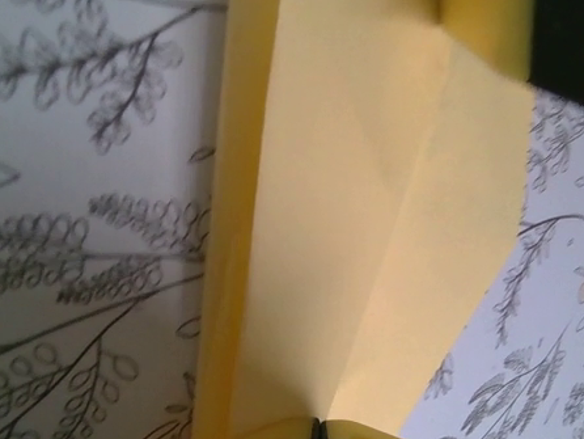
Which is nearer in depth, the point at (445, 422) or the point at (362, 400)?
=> the point at (362, 400)
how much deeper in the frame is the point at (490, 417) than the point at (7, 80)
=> 8.3 centimetres
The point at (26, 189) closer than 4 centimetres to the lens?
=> no
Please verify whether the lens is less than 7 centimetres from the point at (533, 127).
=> no
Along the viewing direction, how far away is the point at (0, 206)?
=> 6.4 centimetres
